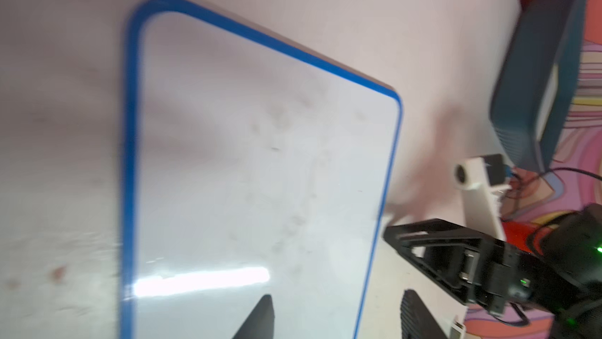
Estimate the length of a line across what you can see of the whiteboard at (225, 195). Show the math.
Real span ~ 21.3 cm
Endpoints: (124, 193), (384, 199)
Span in the image = sqrt((384 - 124)**2 + (199 - 193)**2) = 260 px
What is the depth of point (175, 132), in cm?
12.2
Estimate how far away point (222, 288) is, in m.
0.159
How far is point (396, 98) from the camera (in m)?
0.236
